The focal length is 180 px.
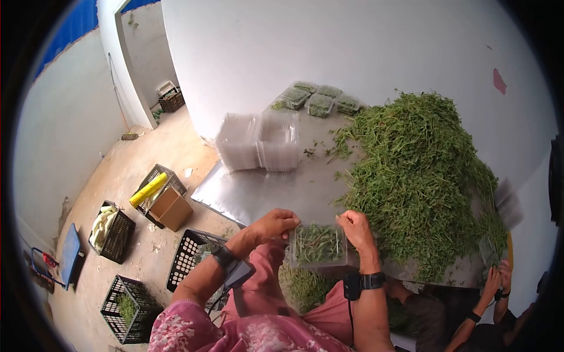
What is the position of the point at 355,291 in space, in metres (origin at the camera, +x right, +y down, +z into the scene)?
(0.144, 0.238, 0.320)

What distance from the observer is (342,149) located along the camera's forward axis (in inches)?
24.98

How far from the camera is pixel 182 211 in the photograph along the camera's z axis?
4.024 ft

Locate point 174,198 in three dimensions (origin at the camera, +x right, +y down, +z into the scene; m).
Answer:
(-0.862, 0.126, 1.169)

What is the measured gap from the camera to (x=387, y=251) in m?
0.410

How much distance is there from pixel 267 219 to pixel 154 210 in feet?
4.089

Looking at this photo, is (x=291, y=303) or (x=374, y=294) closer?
(x=374, y=294)

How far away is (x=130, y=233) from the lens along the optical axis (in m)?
1.159

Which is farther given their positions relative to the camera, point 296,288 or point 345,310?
point 296,288

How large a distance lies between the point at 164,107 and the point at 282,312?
3.156 meters

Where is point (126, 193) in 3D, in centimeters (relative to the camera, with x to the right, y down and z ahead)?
(-191.8, 14.2, 149.4)

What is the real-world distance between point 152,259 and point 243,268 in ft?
4.639

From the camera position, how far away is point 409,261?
1.291ft

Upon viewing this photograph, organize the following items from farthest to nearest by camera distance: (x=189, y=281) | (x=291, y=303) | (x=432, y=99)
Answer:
(x=291, y=303)
(x=432, y=99)
(x=189, y=281)

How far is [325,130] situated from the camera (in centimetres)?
71.4

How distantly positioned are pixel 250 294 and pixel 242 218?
0.790ft

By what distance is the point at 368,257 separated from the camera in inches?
13.11

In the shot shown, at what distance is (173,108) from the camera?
89.57 inches

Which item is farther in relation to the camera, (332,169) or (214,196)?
(332,169)

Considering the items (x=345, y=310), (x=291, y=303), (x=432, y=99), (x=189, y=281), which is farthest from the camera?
(x=291, y=303)

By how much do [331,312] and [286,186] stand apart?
1.299 feet

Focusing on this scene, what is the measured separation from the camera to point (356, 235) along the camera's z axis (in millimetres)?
366

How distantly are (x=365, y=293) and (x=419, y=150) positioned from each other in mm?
419
